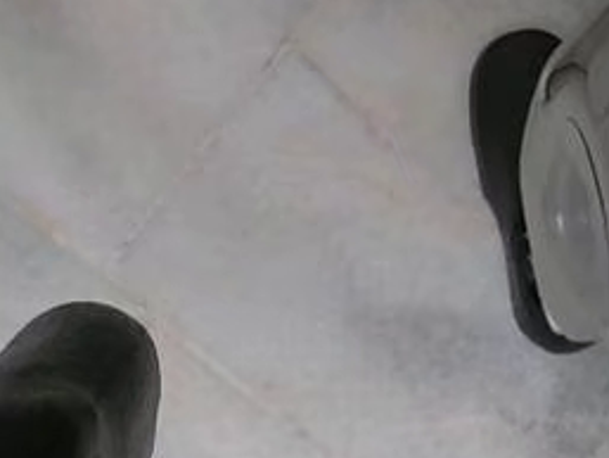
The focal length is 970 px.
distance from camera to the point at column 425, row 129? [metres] 0.574 m
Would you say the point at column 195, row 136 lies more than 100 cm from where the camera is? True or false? false
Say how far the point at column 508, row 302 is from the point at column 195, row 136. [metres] 0.213 m
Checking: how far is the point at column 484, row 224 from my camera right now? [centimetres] 57.9 cm
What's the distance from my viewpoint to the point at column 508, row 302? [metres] 0.585 m
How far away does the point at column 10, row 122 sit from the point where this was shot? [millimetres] 600 mm
